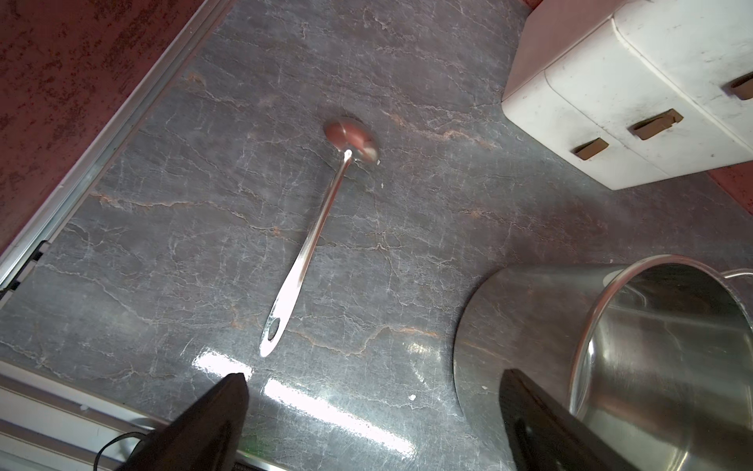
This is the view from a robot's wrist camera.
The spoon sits 26 cm from the gripper's fingertips.
